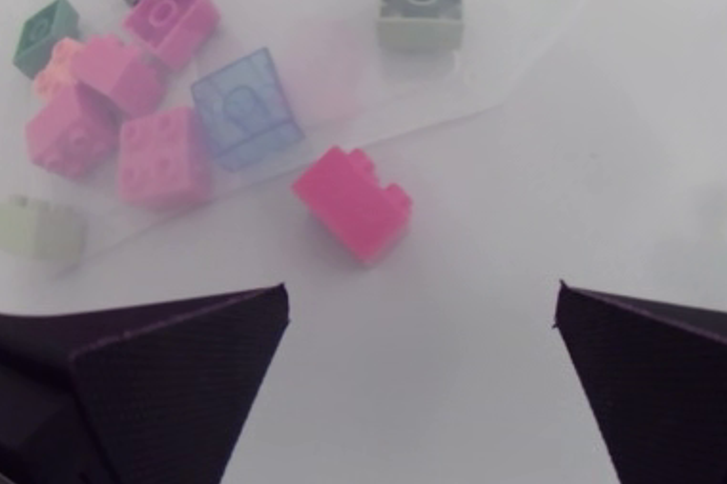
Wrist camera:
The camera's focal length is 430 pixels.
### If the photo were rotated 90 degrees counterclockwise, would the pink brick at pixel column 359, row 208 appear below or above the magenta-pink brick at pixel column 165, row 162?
above

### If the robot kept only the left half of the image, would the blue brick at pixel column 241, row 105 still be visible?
yes

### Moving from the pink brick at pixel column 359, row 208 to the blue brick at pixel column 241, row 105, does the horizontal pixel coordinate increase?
no

